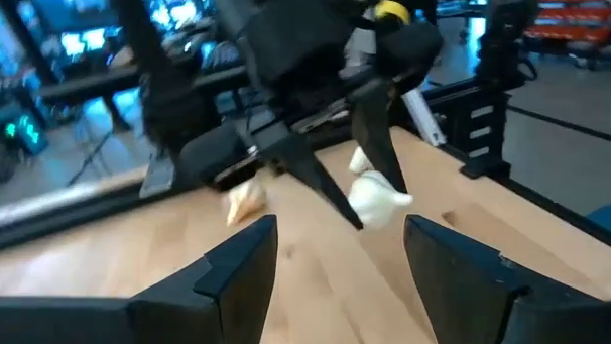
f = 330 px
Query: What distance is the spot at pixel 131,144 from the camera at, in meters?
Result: roughly 3.474 meters
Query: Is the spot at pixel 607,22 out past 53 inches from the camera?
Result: yes
